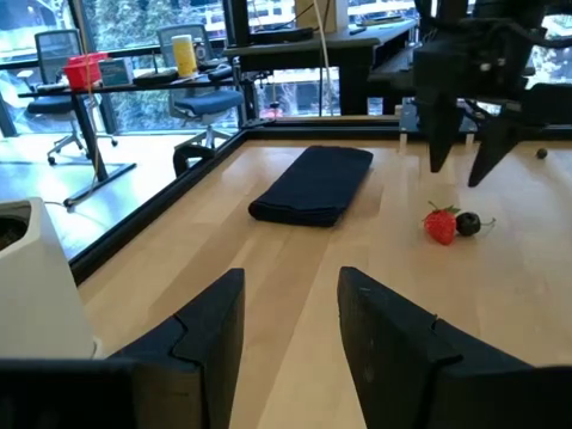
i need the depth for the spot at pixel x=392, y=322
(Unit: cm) 7.3 centimetres.
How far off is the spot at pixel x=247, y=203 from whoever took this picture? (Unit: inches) 21.0 inches.
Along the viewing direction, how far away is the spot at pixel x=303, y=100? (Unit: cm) 298.3 centimetres.
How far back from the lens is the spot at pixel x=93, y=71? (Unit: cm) 199.8 centimetres.
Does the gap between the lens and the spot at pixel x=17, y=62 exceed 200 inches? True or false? False.
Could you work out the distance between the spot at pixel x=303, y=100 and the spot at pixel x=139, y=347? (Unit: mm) 3057 millimetres.
